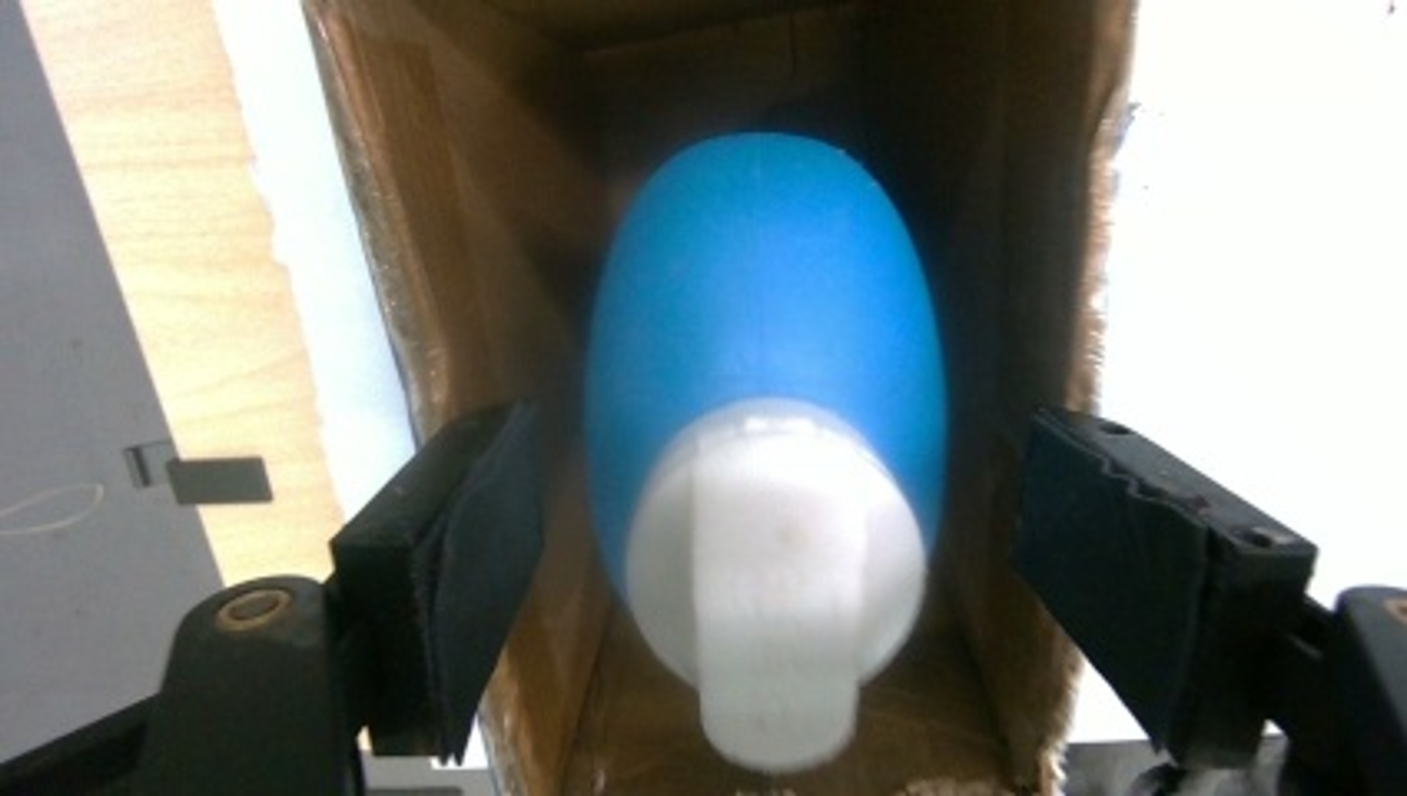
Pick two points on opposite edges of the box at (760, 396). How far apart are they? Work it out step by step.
Actual span ~ 8.6 cm
Edges: (413, 396), (1093, 396)
Span in pixels = 1093 - 413 = 680 px
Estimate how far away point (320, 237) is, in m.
0.26
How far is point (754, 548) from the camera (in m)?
0.07
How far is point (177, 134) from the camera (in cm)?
25.9
